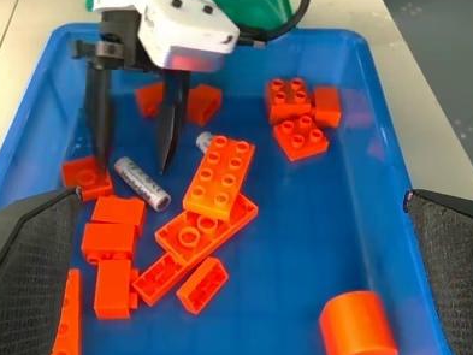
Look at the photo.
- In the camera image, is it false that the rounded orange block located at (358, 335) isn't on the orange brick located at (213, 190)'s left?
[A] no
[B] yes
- [A] no
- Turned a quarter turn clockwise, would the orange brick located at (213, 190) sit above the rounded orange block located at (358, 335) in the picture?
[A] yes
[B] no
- [A] yes
